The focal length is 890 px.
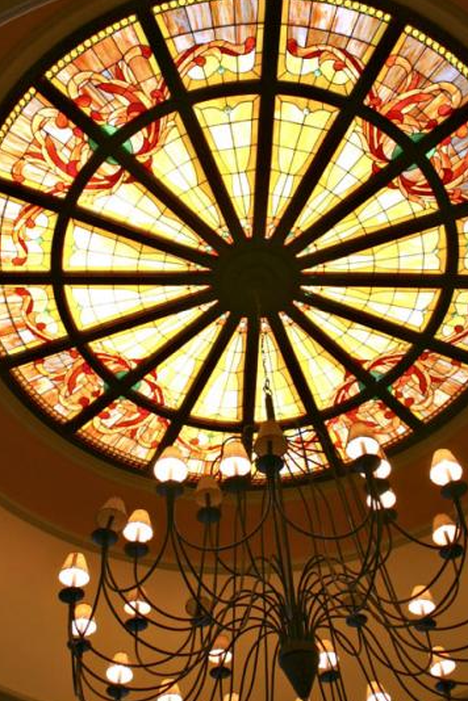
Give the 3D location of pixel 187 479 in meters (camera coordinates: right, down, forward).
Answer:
(-0.41, 1.14, 7.88)

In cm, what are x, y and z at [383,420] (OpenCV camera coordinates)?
(129, 61, 772)

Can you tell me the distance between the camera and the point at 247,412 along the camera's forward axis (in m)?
7.56

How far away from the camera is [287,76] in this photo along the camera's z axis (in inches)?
233

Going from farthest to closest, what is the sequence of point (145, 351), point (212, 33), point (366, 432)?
point (145, 351) → point (212, 33) → point (366, 432)

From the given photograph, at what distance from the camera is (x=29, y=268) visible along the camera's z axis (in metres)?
6.64

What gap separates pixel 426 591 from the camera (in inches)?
198

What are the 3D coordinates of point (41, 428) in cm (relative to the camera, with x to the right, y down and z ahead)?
(-158, 64, 739)

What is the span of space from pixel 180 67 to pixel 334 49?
1019 mm

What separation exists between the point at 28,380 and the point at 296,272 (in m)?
2.32

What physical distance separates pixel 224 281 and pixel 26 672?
132 inches

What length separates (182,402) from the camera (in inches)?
296

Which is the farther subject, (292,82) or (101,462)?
(101,462)

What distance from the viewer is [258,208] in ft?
21.0

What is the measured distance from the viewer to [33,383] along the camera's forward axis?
7.22m

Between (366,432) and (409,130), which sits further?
(409,130)

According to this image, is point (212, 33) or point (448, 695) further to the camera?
point (212, 33)

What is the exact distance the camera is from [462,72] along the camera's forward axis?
19.3ft

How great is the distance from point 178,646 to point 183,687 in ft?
1.10

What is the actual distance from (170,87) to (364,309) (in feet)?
7.56

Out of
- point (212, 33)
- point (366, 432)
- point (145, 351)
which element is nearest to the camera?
point (366, 432)

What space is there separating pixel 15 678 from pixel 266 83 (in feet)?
15.5

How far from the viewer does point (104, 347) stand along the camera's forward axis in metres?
7.16
